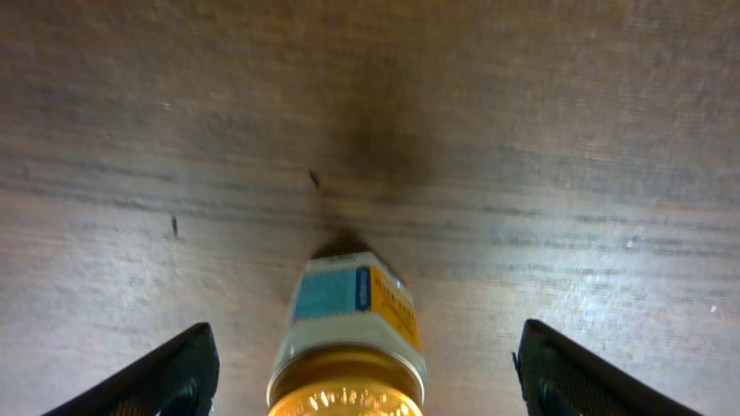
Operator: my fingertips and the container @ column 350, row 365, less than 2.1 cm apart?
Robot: Yes
